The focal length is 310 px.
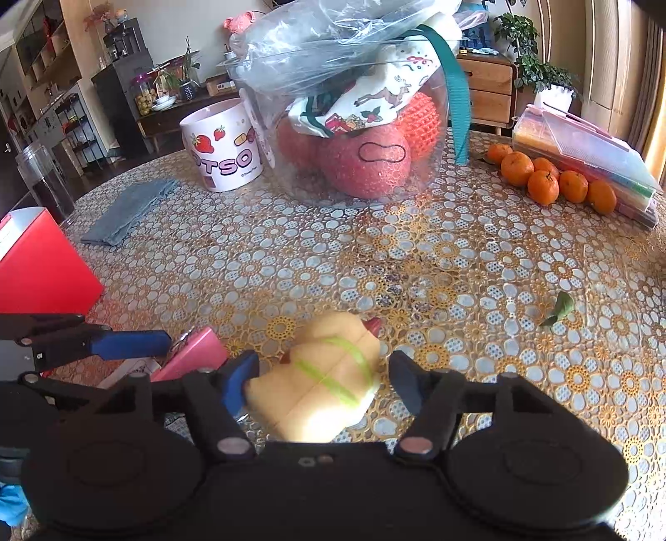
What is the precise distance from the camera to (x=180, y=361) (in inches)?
6.19

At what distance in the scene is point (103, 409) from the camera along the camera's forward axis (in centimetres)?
6.1

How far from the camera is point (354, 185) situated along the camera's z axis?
0.263m

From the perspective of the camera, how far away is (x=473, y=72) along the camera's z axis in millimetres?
1002

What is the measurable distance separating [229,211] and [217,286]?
0.107m

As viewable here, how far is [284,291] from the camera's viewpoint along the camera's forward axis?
0.219m

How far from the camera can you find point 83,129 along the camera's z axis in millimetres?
2013

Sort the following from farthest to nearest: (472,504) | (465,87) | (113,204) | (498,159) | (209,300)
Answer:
(113,204)
(498,159)
(209,300)
(465,87)
(472,504)

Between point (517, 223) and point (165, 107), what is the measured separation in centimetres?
233.0

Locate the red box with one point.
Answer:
(38, 266)

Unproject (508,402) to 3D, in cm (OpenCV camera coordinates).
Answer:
(4.8, 3.1, 6.8)

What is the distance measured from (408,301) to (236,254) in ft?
0.482

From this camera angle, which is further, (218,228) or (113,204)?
(113,204)

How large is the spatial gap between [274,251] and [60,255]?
0.203 meters

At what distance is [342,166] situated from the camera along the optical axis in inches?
10.01

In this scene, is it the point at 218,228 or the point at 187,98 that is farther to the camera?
the point at 187,98

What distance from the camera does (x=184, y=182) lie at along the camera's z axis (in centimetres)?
38.6

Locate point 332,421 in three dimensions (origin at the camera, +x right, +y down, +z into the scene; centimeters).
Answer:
(0.2, 5.2, 10.9)
